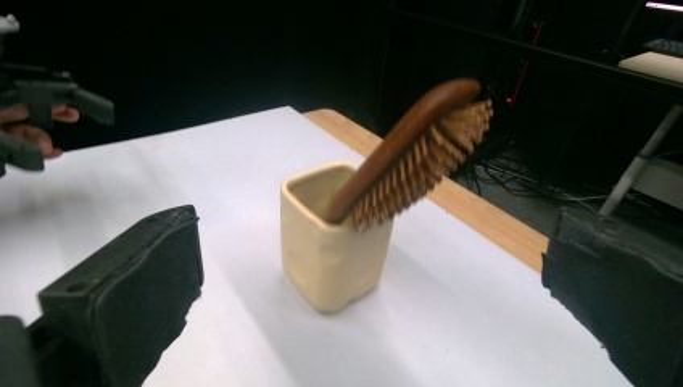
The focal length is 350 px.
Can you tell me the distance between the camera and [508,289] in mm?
369

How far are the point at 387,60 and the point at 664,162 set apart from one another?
1118mm

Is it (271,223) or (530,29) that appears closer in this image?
(271,223)

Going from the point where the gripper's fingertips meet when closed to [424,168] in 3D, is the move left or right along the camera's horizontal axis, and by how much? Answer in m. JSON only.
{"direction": "right", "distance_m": 0.041}

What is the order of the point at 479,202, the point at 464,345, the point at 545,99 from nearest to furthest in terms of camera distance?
the point at 464,345
the point at 479,202
the point at 545,99

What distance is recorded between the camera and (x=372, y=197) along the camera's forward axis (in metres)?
0.232

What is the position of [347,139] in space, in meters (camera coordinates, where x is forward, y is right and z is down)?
(0.656, 0.012, -0.100)

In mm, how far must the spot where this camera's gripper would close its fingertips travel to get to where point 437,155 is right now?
107

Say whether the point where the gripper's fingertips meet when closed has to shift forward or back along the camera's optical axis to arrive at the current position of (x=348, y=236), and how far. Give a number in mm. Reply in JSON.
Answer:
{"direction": "forward", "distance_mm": 157}

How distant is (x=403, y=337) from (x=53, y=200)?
1.434 feet

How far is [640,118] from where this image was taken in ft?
4.369

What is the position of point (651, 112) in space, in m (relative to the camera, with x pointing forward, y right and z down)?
(1.293, 1.156, -0.302)

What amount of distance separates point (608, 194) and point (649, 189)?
38.7 cm

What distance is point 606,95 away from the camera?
1372 millimetres

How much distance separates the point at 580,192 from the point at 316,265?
6.404 ft

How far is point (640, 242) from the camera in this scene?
0.223 ft

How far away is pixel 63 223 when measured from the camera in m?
0.395

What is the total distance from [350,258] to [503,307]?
0.583 feet

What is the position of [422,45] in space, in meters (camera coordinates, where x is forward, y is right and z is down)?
(1.471, 0.345, -0.620)

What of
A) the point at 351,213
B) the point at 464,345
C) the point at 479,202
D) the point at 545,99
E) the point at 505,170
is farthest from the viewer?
the point at 505,170

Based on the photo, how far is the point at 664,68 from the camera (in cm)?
93.4

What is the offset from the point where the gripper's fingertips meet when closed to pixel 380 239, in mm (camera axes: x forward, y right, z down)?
(189, 26, 33)

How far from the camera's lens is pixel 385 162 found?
216 millimetres

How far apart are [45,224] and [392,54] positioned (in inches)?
55.51

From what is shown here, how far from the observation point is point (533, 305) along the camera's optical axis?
354 mm

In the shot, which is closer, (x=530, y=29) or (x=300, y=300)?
(x=300, y=300)

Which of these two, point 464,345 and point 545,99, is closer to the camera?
point 464,345
